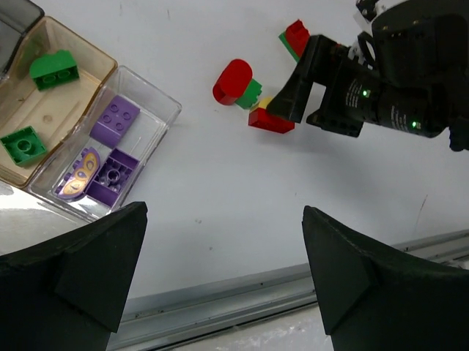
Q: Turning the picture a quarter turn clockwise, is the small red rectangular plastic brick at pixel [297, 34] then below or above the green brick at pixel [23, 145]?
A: below
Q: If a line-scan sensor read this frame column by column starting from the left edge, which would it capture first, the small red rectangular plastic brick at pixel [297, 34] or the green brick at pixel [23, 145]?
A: the green brick
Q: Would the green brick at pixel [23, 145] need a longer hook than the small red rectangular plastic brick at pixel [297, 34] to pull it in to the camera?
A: no
